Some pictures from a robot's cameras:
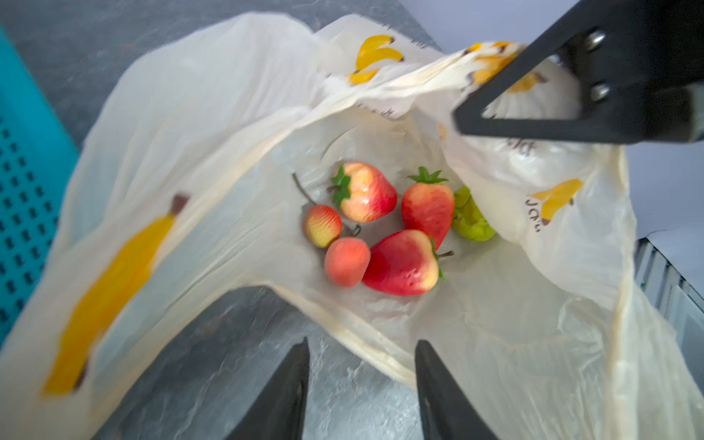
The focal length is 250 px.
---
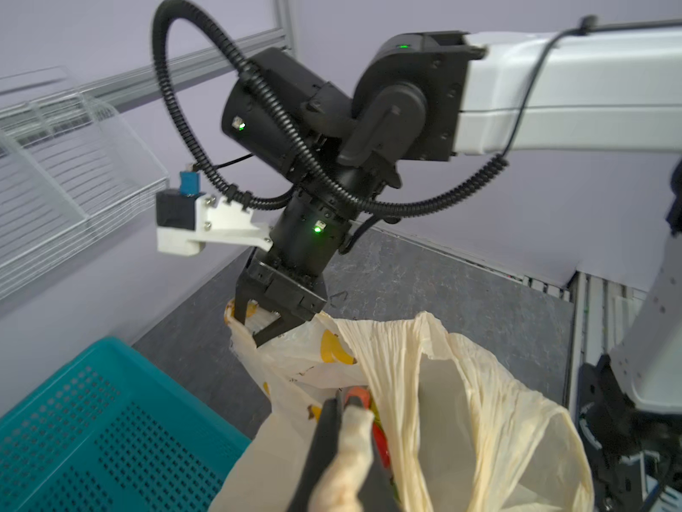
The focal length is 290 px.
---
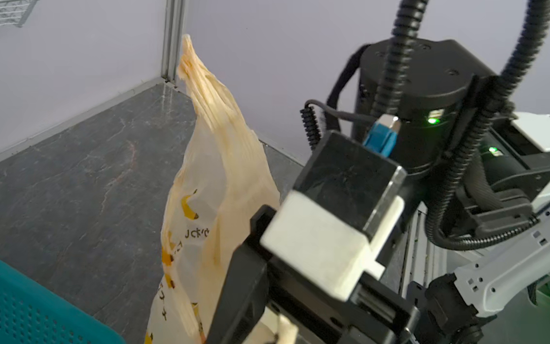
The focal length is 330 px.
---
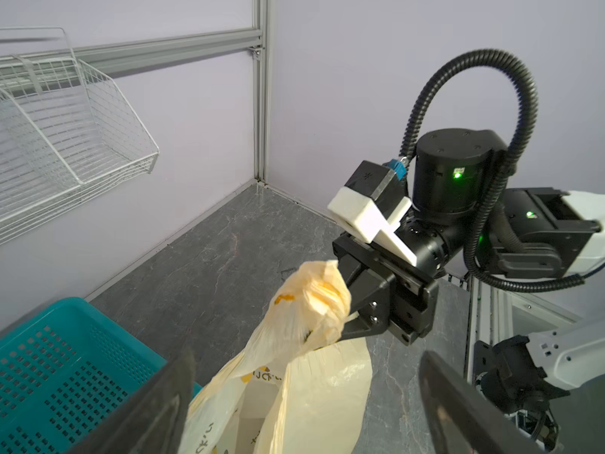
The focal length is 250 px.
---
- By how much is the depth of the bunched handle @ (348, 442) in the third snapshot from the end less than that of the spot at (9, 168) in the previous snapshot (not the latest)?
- 48.0 centimeters
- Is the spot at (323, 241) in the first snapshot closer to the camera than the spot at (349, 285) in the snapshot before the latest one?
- no
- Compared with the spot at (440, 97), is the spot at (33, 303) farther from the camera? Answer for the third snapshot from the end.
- yes
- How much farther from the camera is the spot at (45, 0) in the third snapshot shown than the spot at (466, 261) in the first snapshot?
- 24.9 centimeters
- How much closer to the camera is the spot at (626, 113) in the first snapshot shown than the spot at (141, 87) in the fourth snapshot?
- 37.5 centimeters
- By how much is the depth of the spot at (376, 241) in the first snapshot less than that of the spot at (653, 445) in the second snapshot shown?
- 6.4 centimeters
